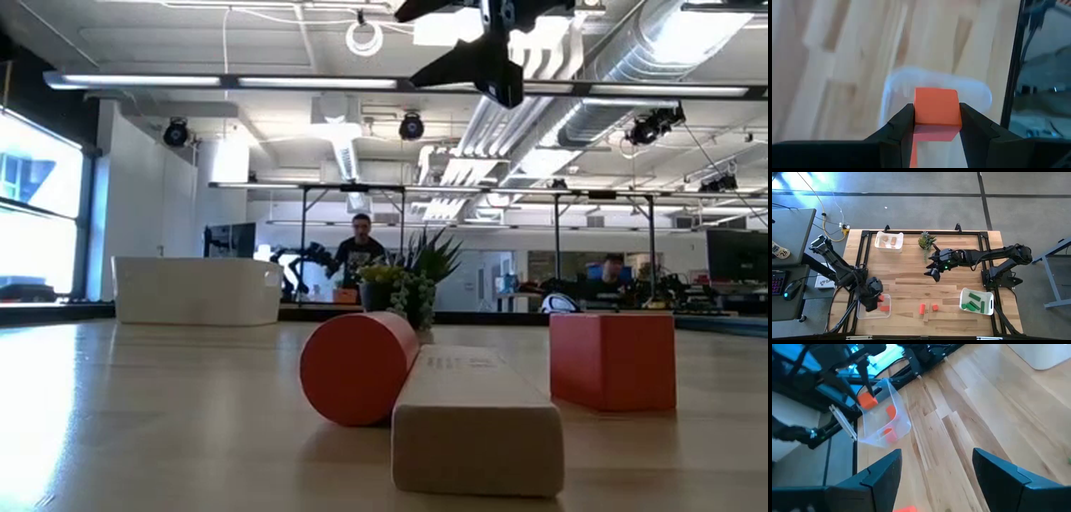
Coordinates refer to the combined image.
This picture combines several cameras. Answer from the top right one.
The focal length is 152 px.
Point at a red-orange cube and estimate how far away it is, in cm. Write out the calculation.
Pixel: (935, 108)
Edge pixels: (937, 88), (937, 141)
Span in pixels = 141 - 88 = 53 px
Physical span ≈ 3.7 cm
Depth = focal length × physical span / span in pixels = 152 × 3.7 / 53 = 10.6 cm
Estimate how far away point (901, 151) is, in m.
0.064
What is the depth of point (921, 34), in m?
0.264
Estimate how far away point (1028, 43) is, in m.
0.328
